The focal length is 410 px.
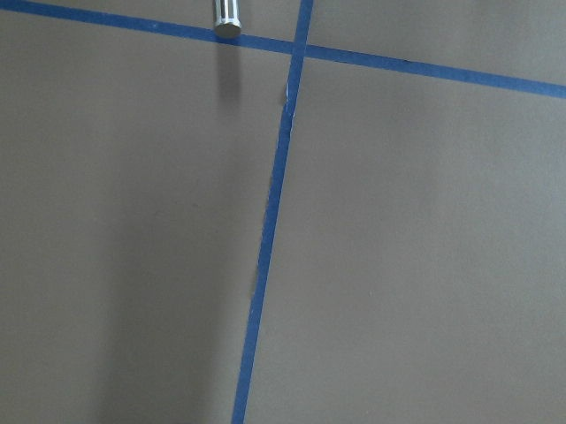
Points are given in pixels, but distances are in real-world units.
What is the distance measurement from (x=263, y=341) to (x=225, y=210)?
0.111 m

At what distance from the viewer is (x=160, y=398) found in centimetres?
33.2

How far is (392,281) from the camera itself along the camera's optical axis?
0.333 metres

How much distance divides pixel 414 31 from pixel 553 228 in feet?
0.649

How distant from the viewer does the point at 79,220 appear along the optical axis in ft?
1.093

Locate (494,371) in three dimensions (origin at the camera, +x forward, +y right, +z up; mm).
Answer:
(332, 172, -131)

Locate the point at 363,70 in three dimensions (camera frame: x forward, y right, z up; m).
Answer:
(0.335, 0.065, 0.115)

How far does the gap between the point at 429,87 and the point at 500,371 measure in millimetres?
239

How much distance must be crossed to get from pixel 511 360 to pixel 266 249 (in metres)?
0.219

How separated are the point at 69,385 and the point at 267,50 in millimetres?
318

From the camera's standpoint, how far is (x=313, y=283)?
333 millimetres

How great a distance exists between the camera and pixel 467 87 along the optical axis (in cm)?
33.5

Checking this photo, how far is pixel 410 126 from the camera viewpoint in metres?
0.335

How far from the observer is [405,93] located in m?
0.335

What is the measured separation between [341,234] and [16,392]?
0.968ft

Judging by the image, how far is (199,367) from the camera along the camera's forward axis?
332mm

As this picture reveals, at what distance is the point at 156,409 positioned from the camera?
1.088 ft

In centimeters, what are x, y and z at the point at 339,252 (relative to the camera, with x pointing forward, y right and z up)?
(33.3, 4.5, -3.4)
